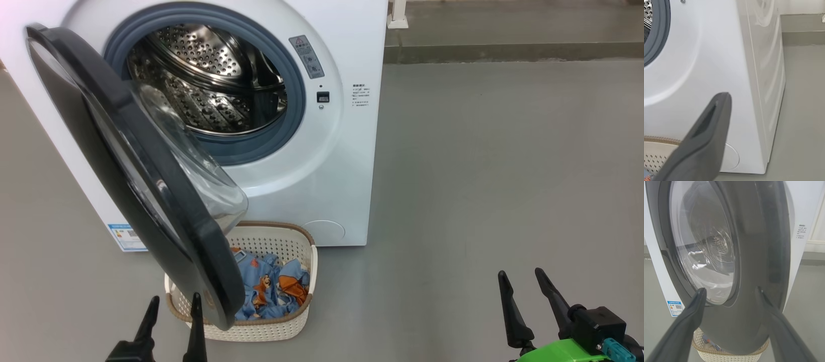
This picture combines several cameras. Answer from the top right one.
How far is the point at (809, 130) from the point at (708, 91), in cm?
Around 35.7 centimeters.
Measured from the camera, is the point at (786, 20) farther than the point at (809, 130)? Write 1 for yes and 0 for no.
1
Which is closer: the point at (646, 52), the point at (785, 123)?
The nearer one is the point at (646, 52).
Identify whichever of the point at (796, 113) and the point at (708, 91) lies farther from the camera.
The point at (796, 113), I'd say.
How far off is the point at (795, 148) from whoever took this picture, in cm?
Its depth is about 72.4 centimeters.
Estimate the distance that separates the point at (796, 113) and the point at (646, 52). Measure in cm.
That's roughly 47.1 centimeters.
